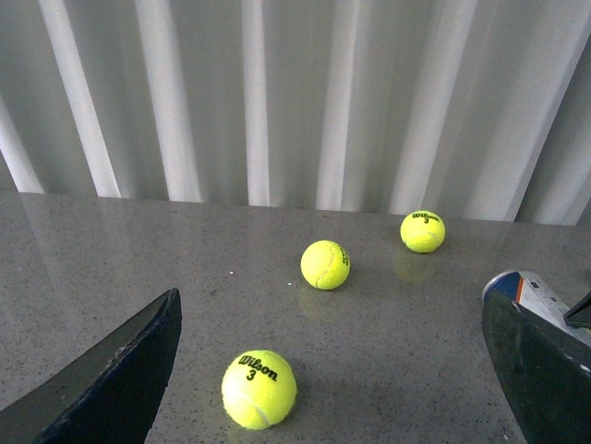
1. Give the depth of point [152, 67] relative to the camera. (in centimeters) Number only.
57.5
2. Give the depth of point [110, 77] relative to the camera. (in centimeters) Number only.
59.9
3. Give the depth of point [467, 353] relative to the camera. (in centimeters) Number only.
42.7
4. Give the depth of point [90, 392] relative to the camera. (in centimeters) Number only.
6.3
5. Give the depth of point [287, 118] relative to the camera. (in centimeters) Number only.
62.2
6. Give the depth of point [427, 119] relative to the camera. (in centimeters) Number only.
60.7
